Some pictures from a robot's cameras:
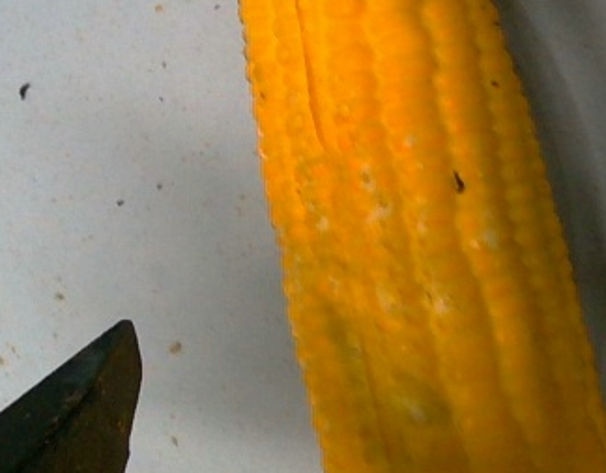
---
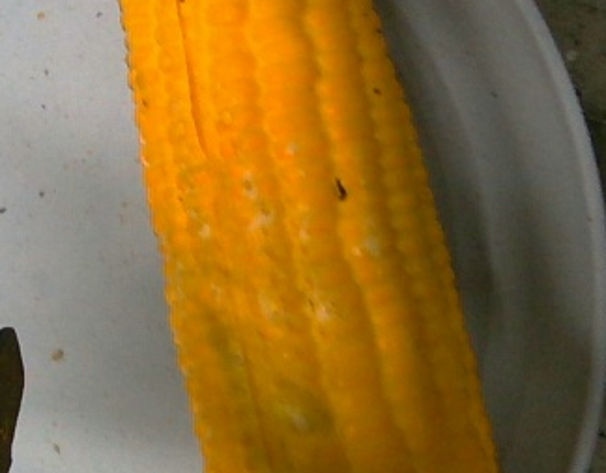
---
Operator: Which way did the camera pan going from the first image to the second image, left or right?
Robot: right
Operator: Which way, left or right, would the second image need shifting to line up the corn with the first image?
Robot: right
